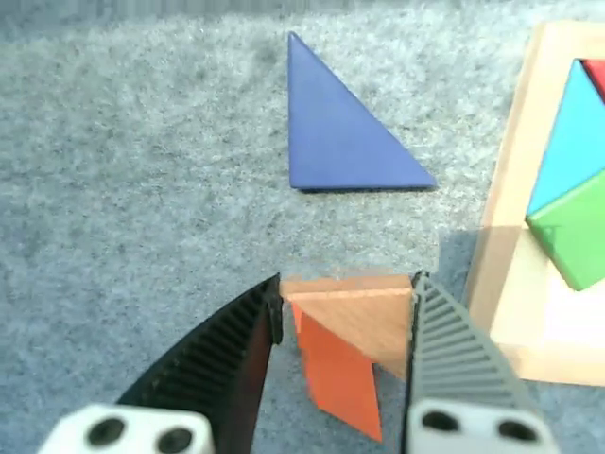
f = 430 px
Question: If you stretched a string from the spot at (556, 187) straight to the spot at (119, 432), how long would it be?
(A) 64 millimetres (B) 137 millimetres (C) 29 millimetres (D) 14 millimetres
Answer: B

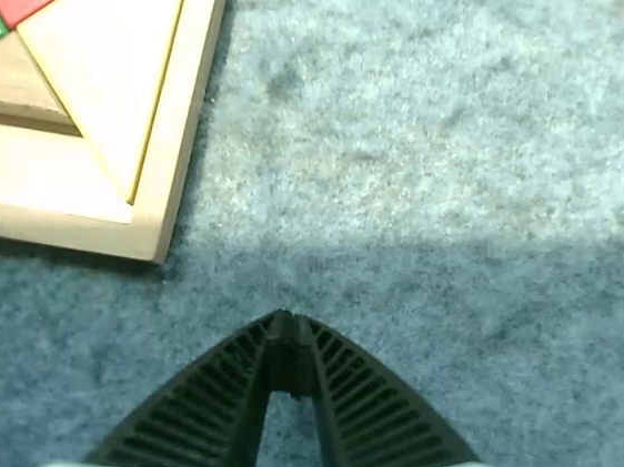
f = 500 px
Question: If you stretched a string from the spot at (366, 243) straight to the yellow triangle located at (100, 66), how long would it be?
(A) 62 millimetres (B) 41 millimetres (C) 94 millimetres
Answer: C

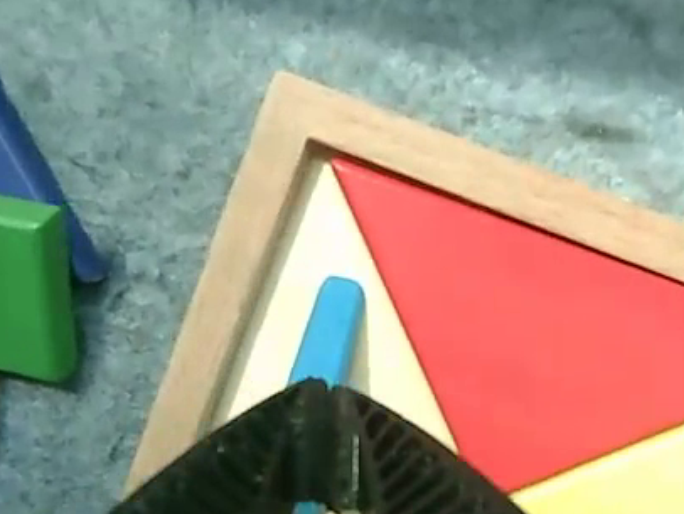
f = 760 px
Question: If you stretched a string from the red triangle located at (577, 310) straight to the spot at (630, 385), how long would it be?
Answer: 16 millimetres

